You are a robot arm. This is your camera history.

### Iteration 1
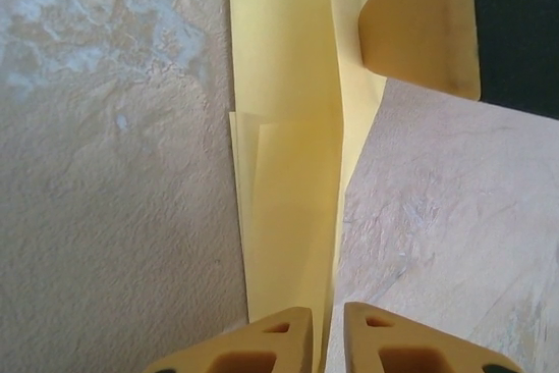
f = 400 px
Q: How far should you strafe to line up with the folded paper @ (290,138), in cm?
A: Roughly 1.0 centimetres to the left for the folded paper @ (290,138).

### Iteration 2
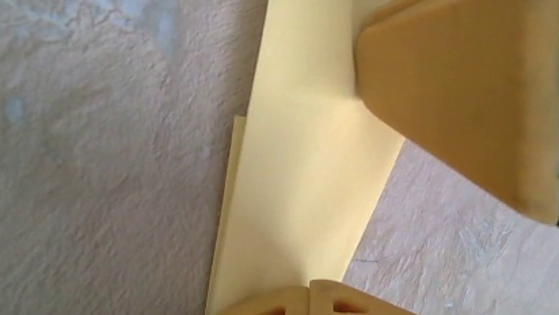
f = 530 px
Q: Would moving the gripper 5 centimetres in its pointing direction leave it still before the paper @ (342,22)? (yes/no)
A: no
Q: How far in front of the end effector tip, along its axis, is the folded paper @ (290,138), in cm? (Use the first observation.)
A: The folded paper @ (290,138): 3.4 centimetres.

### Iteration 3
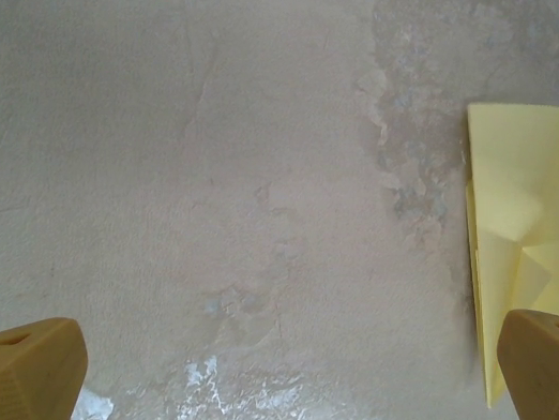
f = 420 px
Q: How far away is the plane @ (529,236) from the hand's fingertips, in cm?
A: About 26.8 centimetres from the plane @ (529,236).
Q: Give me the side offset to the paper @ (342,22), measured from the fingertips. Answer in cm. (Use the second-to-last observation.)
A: Something like 0.6 centimetres to the right.
